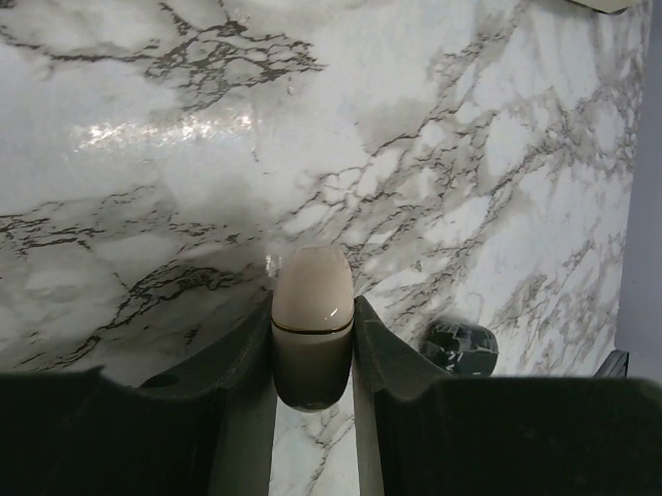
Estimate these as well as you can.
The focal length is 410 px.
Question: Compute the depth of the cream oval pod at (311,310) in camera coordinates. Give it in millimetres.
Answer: The cream oval pod at (311,310) is at a depth of 104mm.

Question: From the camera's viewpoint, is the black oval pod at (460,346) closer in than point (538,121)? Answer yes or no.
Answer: yes

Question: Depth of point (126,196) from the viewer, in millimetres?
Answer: Measured from the camera, point (126,196) is 120mm away.

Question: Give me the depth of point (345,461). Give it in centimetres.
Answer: Seen from the camera, point (345,461) lies at a depth of 20.9cm.

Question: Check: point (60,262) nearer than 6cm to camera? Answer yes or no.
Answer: no

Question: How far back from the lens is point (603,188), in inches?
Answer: Point (603,188) appears at a camera distance of 18.1in.

